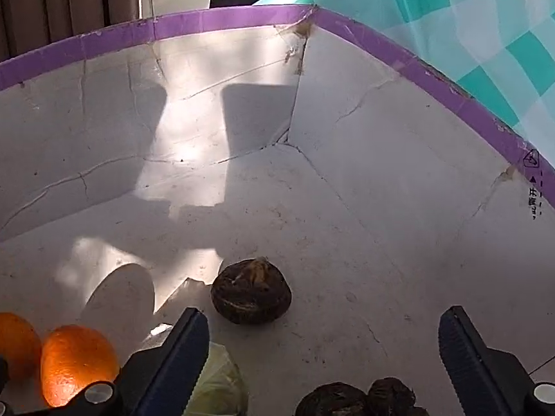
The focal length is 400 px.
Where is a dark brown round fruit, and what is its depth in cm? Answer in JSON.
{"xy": [249, 291], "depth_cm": 20.4}
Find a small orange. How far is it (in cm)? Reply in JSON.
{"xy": [77, 357], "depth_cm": 13.5}
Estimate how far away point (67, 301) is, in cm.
19.4
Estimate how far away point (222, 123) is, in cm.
26.4
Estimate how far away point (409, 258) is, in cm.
24.9
